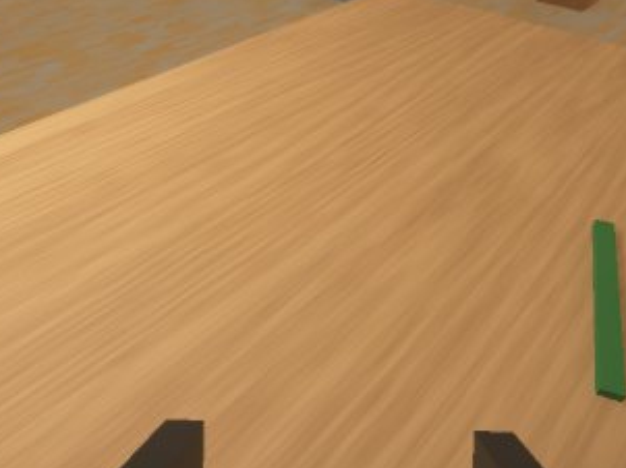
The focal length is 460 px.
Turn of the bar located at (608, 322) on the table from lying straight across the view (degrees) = 67
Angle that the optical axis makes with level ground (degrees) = 44
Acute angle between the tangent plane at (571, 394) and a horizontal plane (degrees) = 0
